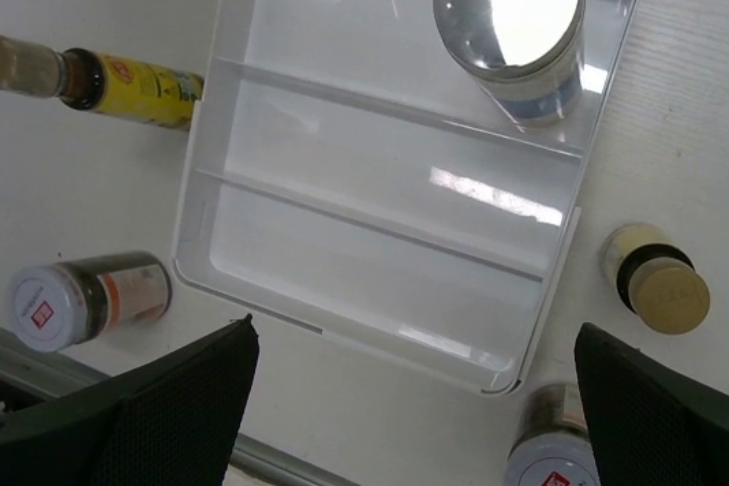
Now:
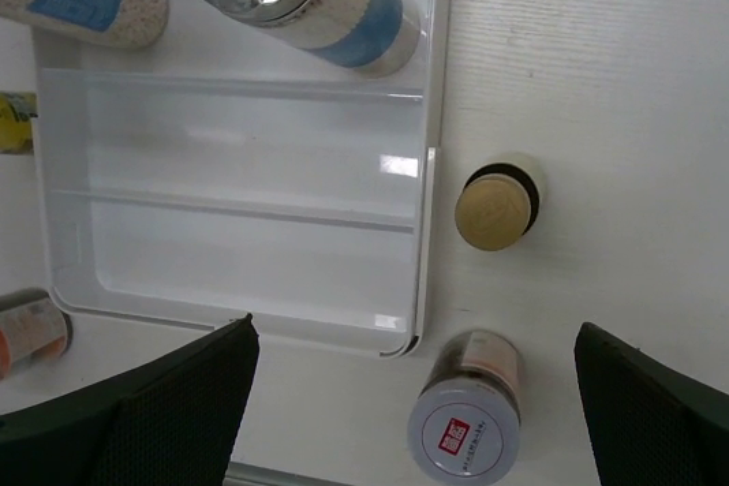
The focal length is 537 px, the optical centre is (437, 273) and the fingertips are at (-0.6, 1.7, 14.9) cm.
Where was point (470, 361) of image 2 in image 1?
[569, 416]
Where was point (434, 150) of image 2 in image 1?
[579, 210]
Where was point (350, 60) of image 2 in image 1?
[522, 112]
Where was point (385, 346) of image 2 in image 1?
[486, 383]
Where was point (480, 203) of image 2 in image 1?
[666, 288]
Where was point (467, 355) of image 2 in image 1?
[566, 410]
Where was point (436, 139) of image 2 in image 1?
[580, 199]
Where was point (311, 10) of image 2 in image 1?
[539, 75]
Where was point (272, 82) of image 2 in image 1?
[427, 111]
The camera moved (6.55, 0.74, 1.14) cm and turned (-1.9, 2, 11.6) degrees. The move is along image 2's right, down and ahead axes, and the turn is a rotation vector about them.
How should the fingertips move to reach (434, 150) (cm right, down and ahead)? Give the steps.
Same point in image 1: (579, 210)
Lens distortion: small
Without the rotation = (579, 210) rotated by (1.9, -2, -11.6) degrees = (543, 167)
Shift in x = 543 - 434 = 109 px
Pixels from centre = 543 - 437 = 106 px
Depth = (focal length · move right - pixels from centre · move ahead) / shift = (537 · 6.55 - 106 · 1.14) / 109 = (3517.35 - 120.84) / 109 = 3396.51 / 109 = 31.2 cm
Right of the camera = (x - centre x) · depth / focal length = (434 - 437) · 31.2 / 537 = -0.2 cm
Down from the camera = (y - centre y) · depth / focal length = (150 - 273) · 31.2 / 537 = -7.1 cm
Offset = (right, down, depth) - fingertips = (-0.2, -7.1, 31.2) - (-0.6, 1.7, 14.9) = (0.4, -8.8, 16.3) cm
If I closed now, would that point be between the fingertips? no
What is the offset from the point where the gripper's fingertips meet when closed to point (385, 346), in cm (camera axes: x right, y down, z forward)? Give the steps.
Same point in image 1: (486, 383)
Lens distortion: small
Without the rotation = (486, 383) rotated by (1.9, -2, -11.6) degrees = (486, 354)
Shift in x = 486 - 385 = 101 px
Pixels from centre = 486 - 437 = 49 px
Depth = (focal length · move right - pixels from centre · move ahead) / shift = (537 · 6.55 - 49 · 1.14) / 101 = (3517.35 - 55.86) / 101 = 3461.49 / 101 = 34.3 cm
Right of the camera = (x - centre x) · depth / focal length = (385 - 437) · 34.3 / 537 = -3.3 cm
Down from the camera = (y - centre y) · depth / focal length = (346 - 273) · 34.3 / 537 = 4.7 cm
Offset = (right, down, depth) - fingertips = (-3.3, 4.7, 34.3) - (-0.6, 1.7, 14.9) = (-2.7, 3.0, 19.4) cm
If I closed now, would that point be between the fingertips? no
